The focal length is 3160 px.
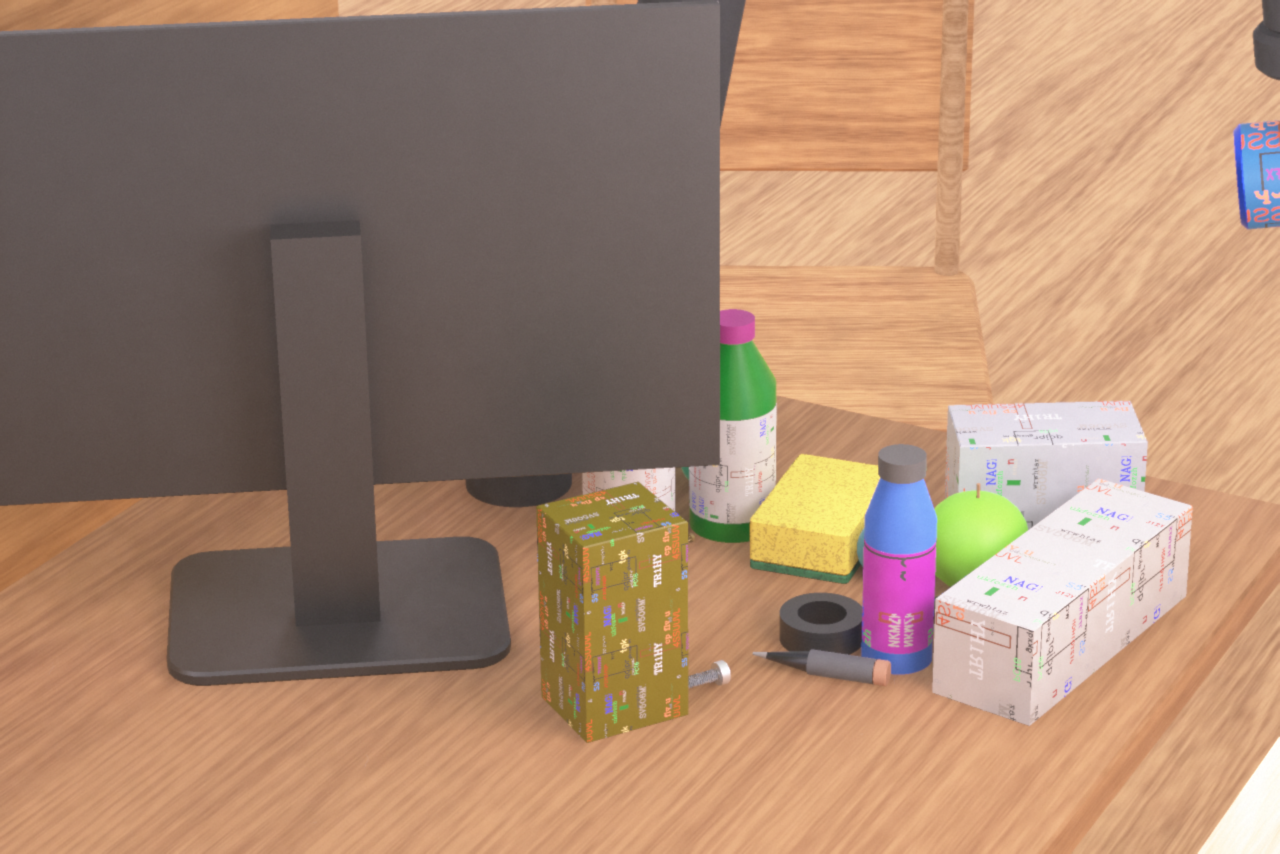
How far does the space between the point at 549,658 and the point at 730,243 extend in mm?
2928

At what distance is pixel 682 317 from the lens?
6.603 feet

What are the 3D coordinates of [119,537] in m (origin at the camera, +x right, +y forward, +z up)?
(-0.360, 2.185, -0.076)

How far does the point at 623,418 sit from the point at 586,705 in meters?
0.213

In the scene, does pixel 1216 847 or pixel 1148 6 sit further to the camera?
pixel 1148 6

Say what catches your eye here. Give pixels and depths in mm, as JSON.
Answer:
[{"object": "monitor", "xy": [355, 295], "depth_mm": 1953}]

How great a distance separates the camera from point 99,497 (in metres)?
2.022

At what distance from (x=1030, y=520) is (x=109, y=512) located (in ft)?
2.236

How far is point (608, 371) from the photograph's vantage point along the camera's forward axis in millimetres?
2023

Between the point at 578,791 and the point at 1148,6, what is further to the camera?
the point at 1148,6

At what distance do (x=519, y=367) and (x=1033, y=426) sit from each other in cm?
36.7

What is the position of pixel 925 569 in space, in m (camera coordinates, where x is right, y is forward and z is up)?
(0.179, 1.977, -0.089)

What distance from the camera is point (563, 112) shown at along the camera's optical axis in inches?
76.57

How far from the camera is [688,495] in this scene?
223.5cm

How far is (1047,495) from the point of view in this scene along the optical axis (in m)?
2.132

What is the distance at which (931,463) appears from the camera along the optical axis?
2.277 meters

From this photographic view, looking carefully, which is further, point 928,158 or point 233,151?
point 928,158

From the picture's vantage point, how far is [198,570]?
2119mm
